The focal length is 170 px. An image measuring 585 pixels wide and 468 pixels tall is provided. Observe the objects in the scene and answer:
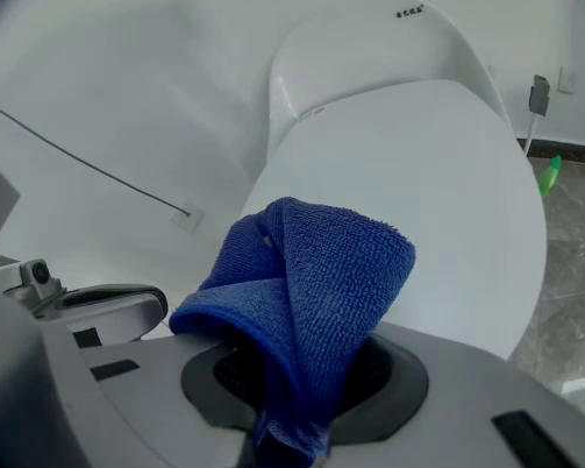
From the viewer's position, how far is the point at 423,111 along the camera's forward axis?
0.542 feet

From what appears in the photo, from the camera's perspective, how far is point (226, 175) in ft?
2.153

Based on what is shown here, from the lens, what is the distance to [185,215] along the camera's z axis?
57.1cm

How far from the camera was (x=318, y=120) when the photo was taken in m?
0.271

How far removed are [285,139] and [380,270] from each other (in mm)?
334

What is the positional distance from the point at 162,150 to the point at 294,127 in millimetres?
482

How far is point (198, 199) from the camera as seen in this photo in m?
0.595

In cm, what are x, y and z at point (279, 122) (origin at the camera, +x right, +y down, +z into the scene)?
(-3.1, -24.0, 34.2)

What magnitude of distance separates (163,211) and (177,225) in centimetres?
6.6

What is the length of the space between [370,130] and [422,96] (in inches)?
4.15

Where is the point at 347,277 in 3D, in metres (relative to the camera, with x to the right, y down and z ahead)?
(0.022, 0.018, 0.068)

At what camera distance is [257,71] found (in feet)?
1.883

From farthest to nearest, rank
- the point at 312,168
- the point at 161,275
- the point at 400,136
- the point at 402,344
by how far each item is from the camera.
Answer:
the point at 161,275 → the point at 312,168 → the point at 400,136 → the point at 402,344

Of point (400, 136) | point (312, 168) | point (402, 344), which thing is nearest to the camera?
point (402, 344)

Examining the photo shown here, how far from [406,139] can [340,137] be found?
9.3 cm

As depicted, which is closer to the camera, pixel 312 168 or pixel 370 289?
pixel 370 289

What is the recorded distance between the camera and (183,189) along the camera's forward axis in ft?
1.824

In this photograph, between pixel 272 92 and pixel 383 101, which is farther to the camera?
pixel 272 92

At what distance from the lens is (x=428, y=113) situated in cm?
16.1

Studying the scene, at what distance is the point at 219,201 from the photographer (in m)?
0.648

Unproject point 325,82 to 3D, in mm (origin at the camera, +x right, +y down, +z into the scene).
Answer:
(60, -310, 285)

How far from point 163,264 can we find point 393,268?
678mm

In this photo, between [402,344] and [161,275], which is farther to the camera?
[161,275]
